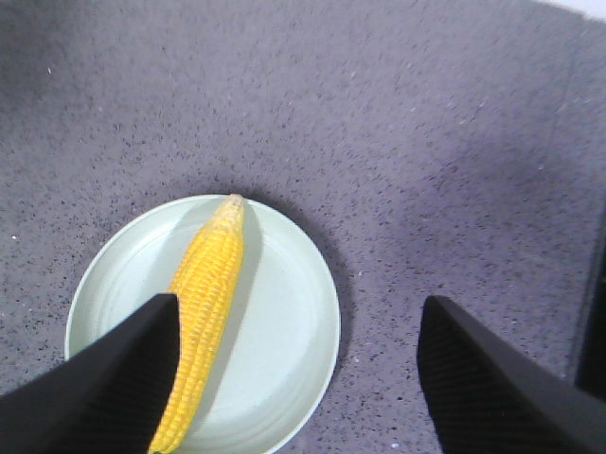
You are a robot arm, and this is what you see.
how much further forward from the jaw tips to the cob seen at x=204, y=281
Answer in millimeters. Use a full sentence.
The gripper's remaining advance to be level with the cob seen at x=204, y=281 is 184mm.
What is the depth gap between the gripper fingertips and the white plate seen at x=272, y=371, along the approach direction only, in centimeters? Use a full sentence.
Counting only the direction the gripper points, the white plate seen at x=272, y=371 is ahead of the jaw tips by 17.1cm.
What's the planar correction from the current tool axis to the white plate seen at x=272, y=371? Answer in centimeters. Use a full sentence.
The alignment correction needed for the white plate seen at x=272, y=371 in the gripper frame is 2.0cm to the left and 15.6cm down.
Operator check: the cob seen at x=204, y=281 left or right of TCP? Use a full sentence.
From the hand's current position, the cob seen at x=204, y=281 is to the left.
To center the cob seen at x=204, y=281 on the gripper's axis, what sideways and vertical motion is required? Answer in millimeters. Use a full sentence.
Aligning the claw with the cob seen at x=204, y=281 in the end effector's frame takes 66mm to the left and 89mm down.
